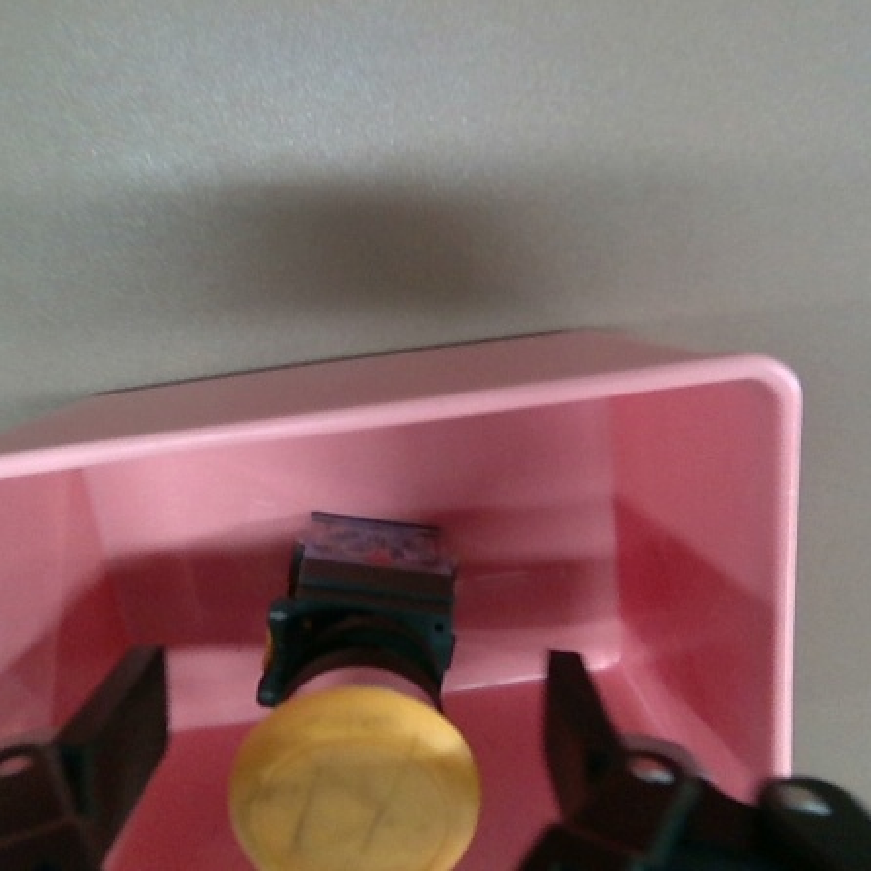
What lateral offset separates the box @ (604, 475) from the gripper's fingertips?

Right by 5.9 cm

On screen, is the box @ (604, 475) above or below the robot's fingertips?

Above

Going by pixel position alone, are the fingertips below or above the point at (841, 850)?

Above

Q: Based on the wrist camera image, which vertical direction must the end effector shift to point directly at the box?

Up

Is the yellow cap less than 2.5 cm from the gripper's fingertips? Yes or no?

No

